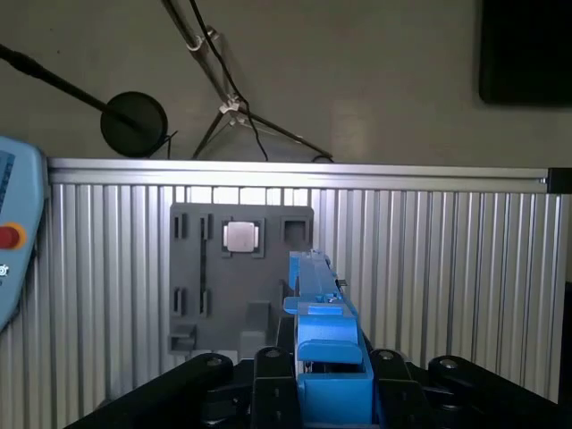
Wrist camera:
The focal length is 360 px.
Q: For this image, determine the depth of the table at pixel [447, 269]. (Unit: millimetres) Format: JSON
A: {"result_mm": 535}
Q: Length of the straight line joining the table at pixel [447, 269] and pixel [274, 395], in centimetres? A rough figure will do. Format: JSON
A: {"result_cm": 51}
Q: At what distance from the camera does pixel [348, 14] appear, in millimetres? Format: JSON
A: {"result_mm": 1344}
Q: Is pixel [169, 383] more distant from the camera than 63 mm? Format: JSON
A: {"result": true}
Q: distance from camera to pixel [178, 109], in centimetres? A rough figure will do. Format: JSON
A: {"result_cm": 130}
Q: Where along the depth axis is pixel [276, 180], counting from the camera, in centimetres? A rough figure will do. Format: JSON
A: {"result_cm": 52}
